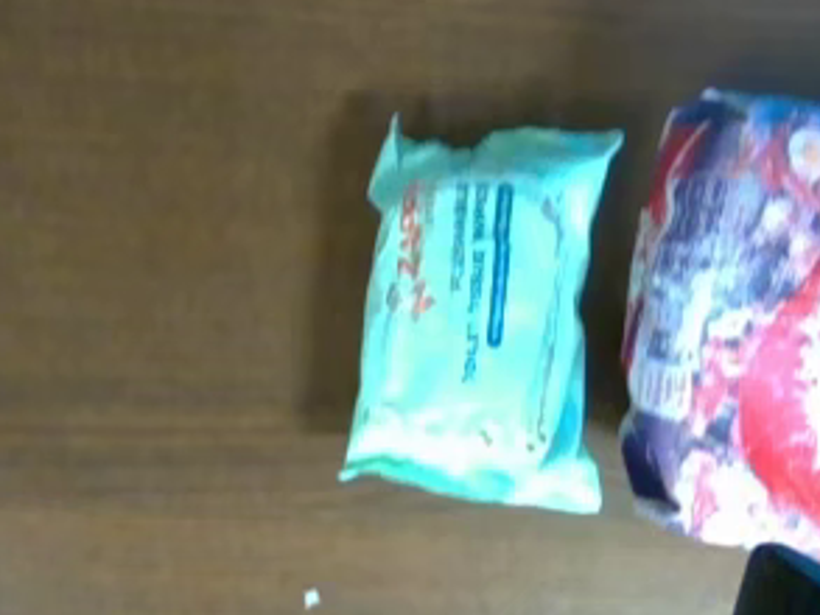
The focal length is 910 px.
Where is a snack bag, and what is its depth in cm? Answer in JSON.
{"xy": [468, 417], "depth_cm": 28.0}
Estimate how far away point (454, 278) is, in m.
0.281
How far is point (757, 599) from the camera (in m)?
0.092
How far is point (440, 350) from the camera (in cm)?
28.2
